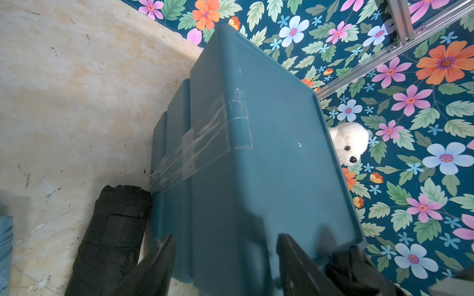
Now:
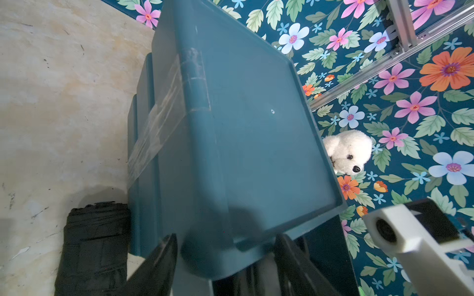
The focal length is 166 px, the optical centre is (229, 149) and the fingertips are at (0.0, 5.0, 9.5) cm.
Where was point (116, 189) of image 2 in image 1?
[124, 173]
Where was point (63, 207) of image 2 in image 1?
[75, 188]
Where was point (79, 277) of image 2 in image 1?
[101, 246]
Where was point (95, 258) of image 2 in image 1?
[117, 233]
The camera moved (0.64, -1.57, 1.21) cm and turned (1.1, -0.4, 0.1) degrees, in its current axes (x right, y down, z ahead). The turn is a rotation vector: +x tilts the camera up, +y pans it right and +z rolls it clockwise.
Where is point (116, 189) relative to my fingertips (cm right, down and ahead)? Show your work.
Same point in image 1: (124, 173)
Lens distortion: small, but non-square pixels can throw off triangulation
Depth ≈ 25.0 cm
Right of the camera ≈ -17.0 cm
Down from the camera ≈ 5.7 cm
Offset = (right, down, depth) − fingertips = (-17.0, 5.7, 25.0) − (0.0, 5.0, 9.5) = (-17.0, 0.7, 15.5) cm
Would the fingertips close on that exact spot? no
